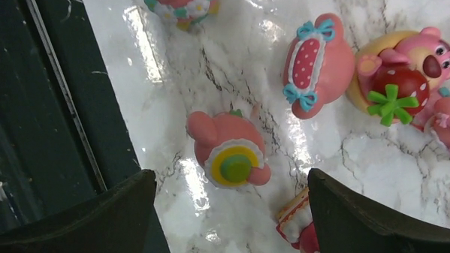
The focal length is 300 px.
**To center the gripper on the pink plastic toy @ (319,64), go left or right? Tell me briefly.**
Looks like right.

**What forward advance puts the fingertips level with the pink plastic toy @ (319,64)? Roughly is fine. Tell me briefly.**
4 cm along the approach axis.

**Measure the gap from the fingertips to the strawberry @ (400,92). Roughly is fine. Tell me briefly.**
Something like 10 cm.

